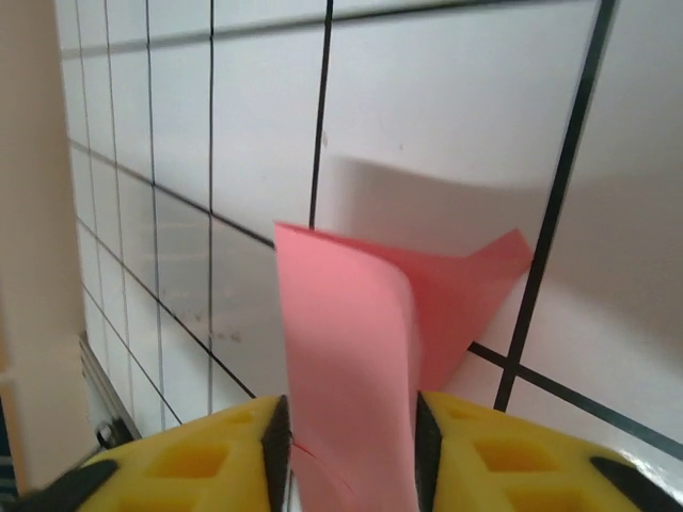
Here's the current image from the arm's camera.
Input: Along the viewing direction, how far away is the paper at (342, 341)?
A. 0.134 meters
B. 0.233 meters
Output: A
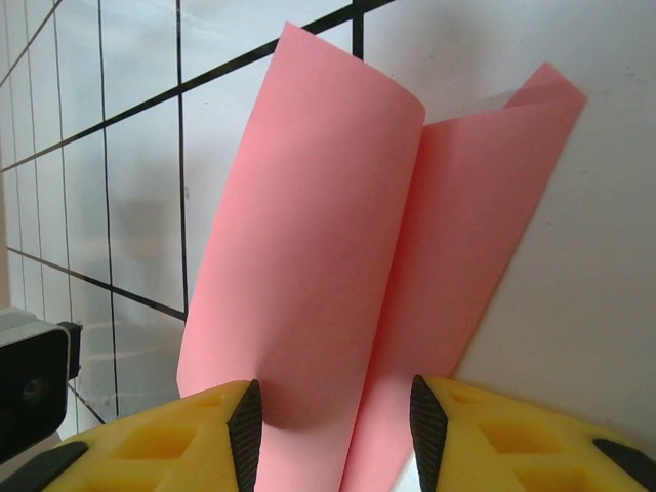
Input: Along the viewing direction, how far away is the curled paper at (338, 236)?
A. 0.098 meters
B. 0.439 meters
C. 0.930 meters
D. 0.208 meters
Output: A
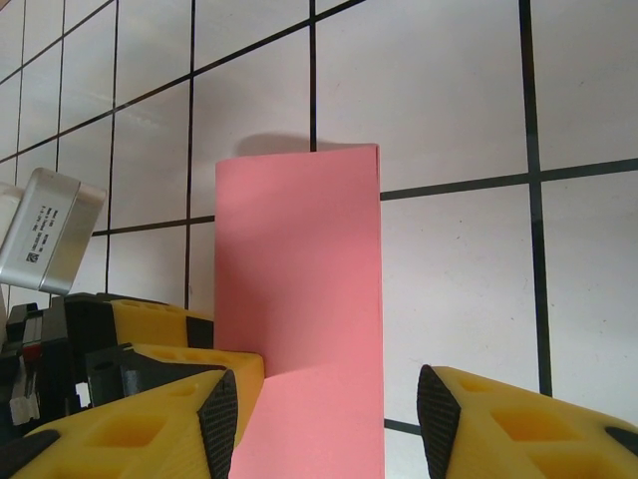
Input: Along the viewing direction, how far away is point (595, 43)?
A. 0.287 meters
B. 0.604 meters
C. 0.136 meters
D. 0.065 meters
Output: C
